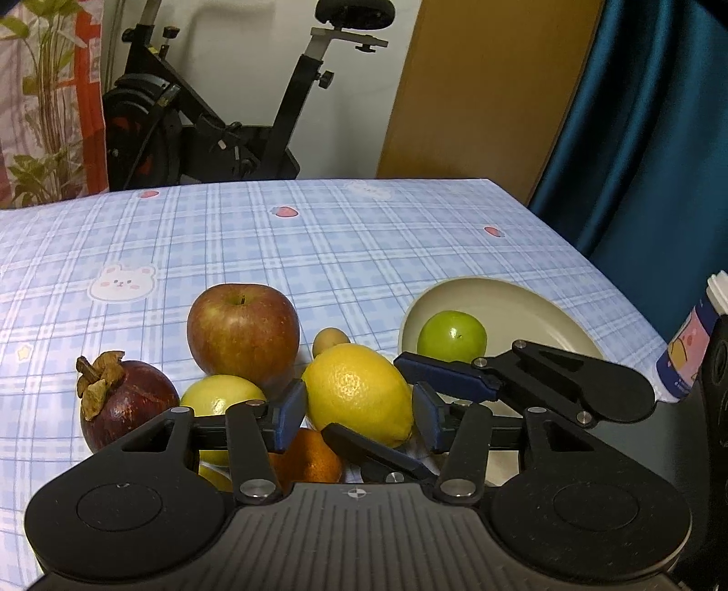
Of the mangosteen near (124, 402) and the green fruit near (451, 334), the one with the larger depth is the green fruit.
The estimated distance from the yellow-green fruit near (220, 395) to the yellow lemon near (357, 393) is 59 mm.
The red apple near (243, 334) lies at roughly 158 mm from the camera.
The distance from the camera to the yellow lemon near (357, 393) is 134 mm.
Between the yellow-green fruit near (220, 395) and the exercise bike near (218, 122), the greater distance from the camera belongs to the exercise bike.
